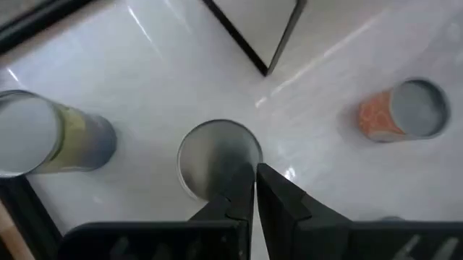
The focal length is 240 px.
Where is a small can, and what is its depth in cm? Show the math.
Location: (404, 114)
Opposite edges: (401, 83), (406, 139)
Size in the image = sqrt((406 - 401)^2 + (139 - 83)^2) = 56 px
True size ≈ 5.6 cm
Depth = focal length * true size / size in the image = 240 * 5.6 / 56 = 24.0 cm
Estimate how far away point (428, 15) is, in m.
0.304
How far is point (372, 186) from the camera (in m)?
0.273
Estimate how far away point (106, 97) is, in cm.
27.6
